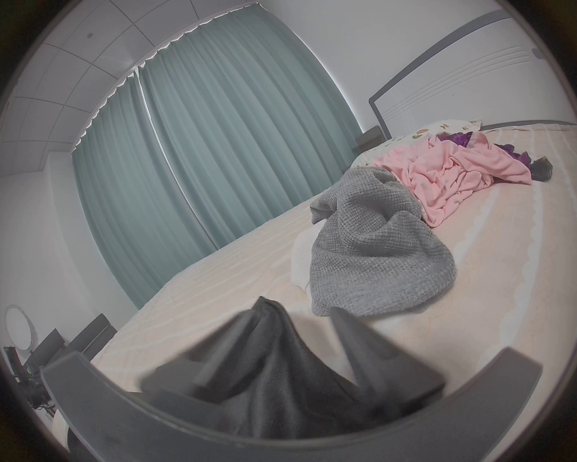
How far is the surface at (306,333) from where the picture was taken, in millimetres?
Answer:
129 mm
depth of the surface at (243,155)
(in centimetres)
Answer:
119.8 cm
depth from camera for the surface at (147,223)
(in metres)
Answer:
1.277 m
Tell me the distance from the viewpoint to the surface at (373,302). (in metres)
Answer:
0.097 m
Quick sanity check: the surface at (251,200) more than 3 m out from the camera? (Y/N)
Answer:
N
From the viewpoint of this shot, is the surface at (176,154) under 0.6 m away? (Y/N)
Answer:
N
